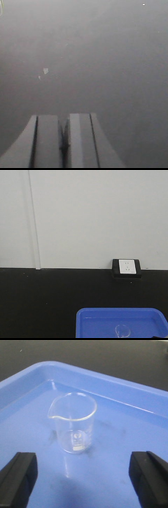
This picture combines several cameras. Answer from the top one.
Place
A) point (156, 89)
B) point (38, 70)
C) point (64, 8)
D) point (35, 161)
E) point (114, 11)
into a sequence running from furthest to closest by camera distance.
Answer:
point (64, 8), point (114, 11), point (38, 70), point (156, 89), point (35, 161)

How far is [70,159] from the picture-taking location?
90 mm

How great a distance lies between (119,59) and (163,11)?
0.581ft

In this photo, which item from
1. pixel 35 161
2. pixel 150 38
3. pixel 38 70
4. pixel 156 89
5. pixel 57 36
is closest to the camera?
pixel 35 161

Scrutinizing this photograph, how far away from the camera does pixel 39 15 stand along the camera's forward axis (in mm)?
532

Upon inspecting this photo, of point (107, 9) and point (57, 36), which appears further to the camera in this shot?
point (107, 9)

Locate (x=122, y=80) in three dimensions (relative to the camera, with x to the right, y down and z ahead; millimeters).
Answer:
(52, -4, 339)

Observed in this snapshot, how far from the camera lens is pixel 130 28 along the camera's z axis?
17.55 inches

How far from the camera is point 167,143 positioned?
10.23 inches

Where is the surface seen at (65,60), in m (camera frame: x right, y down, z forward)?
(-0.029, -0.037, 0.389)

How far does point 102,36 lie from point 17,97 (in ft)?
0.614

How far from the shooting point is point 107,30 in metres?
0.449

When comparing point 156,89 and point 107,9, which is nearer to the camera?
point 156,89

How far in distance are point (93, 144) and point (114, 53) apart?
0.307 metres

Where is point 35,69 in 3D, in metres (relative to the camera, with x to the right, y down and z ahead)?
(-0.074, -0.022, 0.377)

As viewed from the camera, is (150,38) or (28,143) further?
(150,38)

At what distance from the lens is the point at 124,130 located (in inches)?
10.86

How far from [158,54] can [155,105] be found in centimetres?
10.6

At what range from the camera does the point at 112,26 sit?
18.09 inches

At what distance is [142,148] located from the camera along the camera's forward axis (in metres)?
0.257

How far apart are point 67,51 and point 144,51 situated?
120 millimetres

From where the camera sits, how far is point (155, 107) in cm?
29.7

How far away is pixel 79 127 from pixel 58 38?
0.358m
